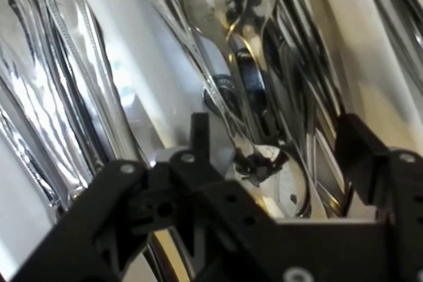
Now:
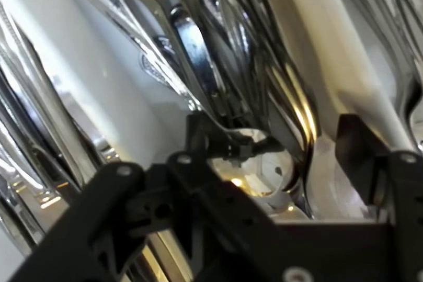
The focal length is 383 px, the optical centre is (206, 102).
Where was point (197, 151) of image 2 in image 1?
on the gripper
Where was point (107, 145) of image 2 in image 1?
hidden
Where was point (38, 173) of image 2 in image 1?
hidden
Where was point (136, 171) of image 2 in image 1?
on the gripper
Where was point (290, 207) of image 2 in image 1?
hidden
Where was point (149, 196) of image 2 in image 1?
on the gripper
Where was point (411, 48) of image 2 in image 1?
out of view
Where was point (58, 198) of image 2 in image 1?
hidden
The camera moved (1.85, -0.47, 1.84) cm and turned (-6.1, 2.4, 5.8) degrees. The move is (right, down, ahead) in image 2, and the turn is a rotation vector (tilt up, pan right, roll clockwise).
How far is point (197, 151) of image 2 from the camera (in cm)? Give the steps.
Match in image 1: it moves with the camera, so can't triangulate
Depth ≈ 13.1 cm
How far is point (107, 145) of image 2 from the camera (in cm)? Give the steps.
Match in image 1: hidden, so can't triangulate
Depth ≈ 17.6 cm
